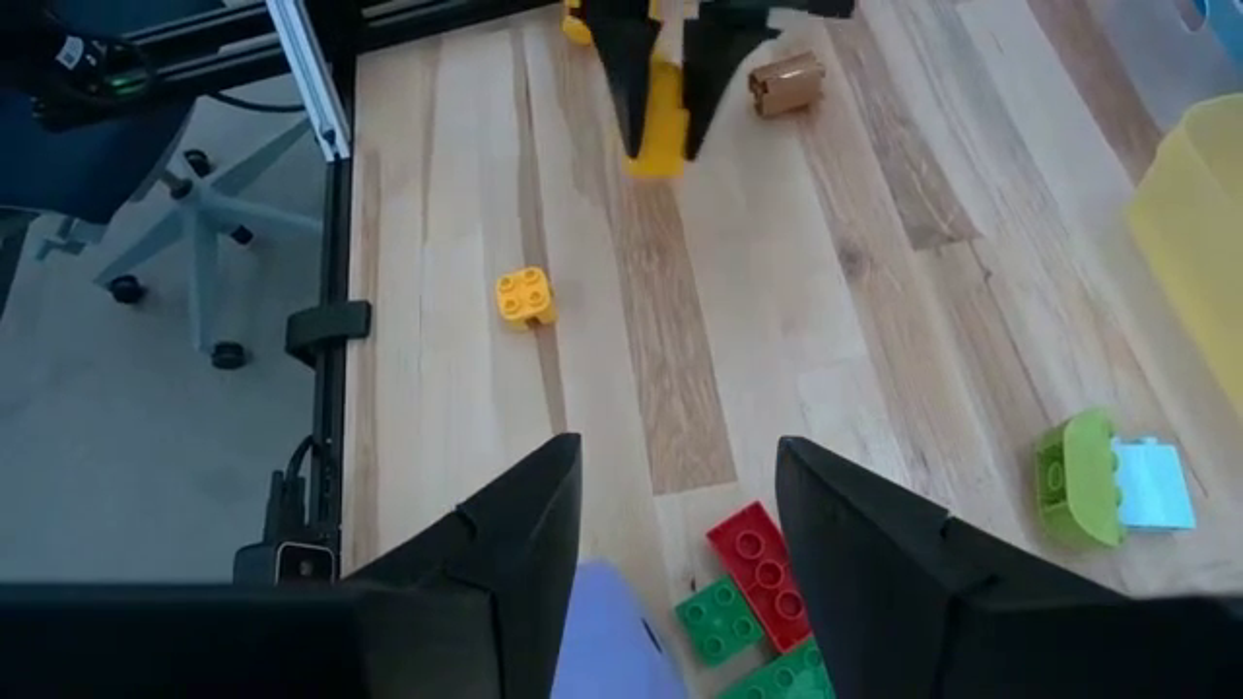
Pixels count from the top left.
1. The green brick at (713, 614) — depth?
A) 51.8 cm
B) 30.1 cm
B) 30.1 cm
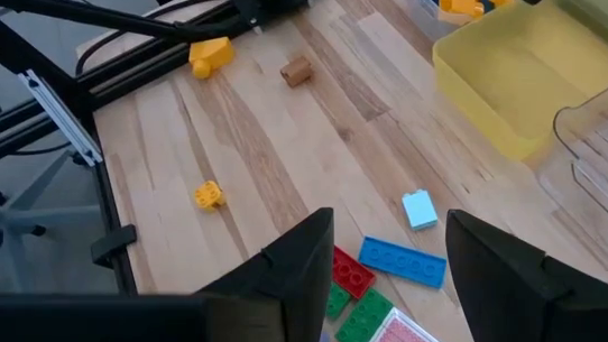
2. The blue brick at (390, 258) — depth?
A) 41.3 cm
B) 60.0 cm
A) 41.3 cm
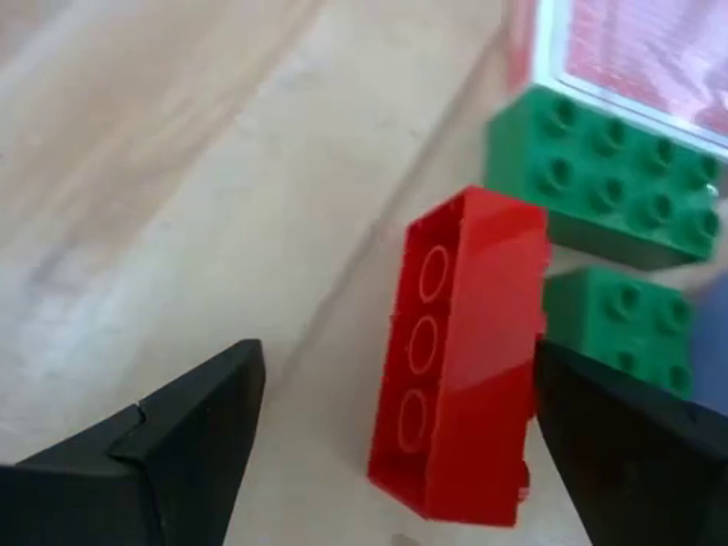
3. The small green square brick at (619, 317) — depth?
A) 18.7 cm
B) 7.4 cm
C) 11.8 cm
C) 11.8 cm
